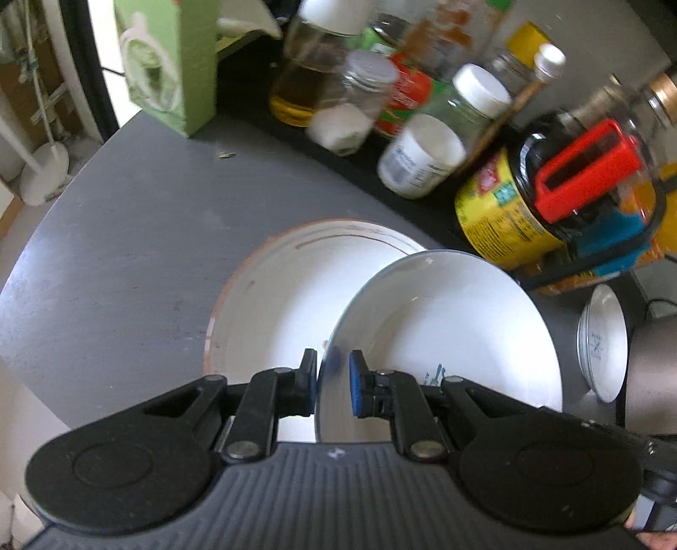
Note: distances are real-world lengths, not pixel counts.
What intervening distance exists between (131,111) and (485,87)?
39.73 inches

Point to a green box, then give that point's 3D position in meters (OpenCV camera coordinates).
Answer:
[186, 64], at (-0.103, -0.151, 0.161)

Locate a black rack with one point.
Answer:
(360, 168)

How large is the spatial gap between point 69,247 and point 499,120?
35.2 centimetres

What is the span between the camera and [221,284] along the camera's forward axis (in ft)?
0.71

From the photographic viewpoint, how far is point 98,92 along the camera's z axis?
2.078 ft

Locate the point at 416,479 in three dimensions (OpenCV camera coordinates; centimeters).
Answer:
(1.6, 3.8, 5.0)

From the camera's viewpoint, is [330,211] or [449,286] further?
[330,211]

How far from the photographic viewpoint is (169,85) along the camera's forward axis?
0.18 metres

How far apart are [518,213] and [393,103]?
136mm

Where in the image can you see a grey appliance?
[651,372]

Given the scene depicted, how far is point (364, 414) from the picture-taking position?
10.1 centimetres

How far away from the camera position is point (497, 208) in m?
0.22

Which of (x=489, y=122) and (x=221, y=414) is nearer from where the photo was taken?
(x=221, y=414)

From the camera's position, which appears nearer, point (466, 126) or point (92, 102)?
point (466, 126)

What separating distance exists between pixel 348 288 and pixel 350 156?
12.4cm

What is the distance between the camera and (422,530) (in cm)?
3.8

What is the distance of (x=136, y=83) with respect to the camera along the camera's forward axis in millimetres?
192

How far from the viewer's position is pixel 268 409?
0.249 ft

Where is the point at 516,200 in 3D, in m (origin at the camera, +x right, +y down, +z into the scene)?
(0.138, -0.062, 0.206)
